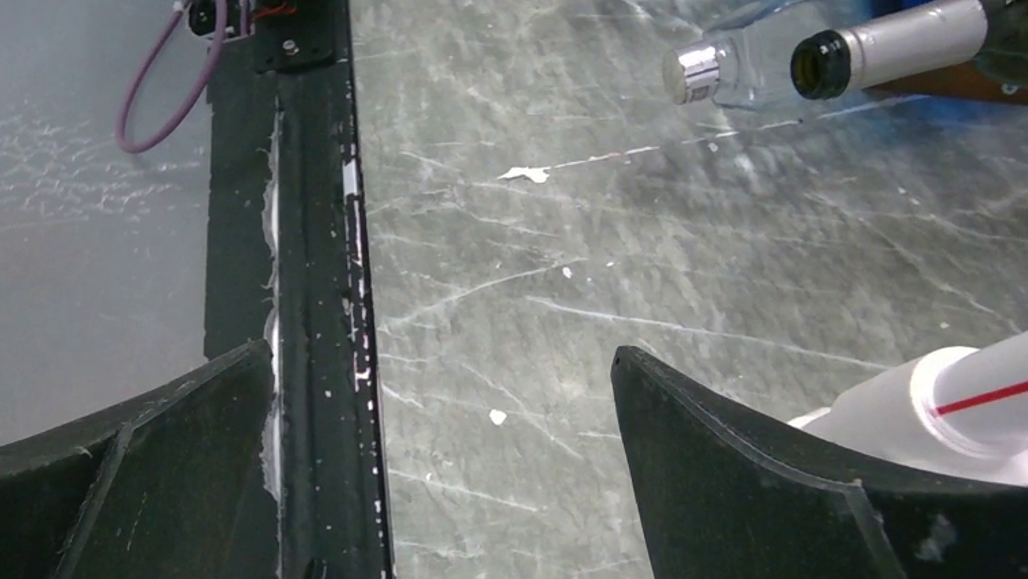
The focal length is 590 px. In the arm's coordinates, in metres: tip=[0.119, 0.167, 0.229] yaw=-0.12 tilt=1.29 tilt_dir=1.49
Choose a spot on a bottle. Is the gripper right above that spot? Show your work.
Bottle: pixel (961, 29)
Spot straight below the gripper: (504, 468)
Gap right in the image ~ 0.208 m
Gap up in the image ~ 0.155 m
Image right, in the arm's axes = (cos(yaw), sin(yaw)) = (cos(-0.12), sin(-0.12)) = (0.993, -0.120)
Image up, in the arm's axes = (-sin(yaw), cos(yaw)) = (0.120, 0.993)
Move = gap right * image right + gap up * image up = 0.208 * (0.993, -0.120) + 0.155 * (0.120, 0.993) = (0.225, 0.129) m
Target = tip + move = (0.119, 0.167) + (0.225, 0.129) = (0.344, 0.296) m
Length of the move = sqrt(0.225**2 + 0.129**2) = 0.259 m
Lined up (within 0.02 m)? 0.259 >= 0.02, so no
